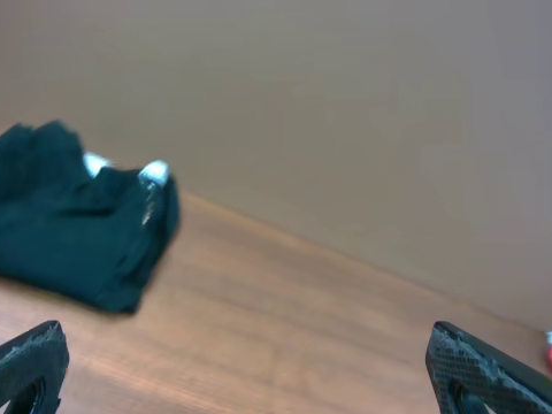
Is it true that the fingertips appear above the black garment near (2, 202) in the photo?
No.
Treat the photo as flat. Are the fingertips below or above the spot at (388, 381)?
The fingertips appear above the spot at (388, 381) in the photo.
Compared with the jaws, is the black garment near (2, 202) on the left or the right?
Pretty sure it's left.
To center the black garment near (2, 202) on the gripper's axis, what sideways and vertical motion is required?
It's 9.9 inches left and 3.5 inches down in the gripper's frame.
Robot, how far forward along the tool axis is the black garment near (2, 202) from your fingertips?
10.6 inches forward.
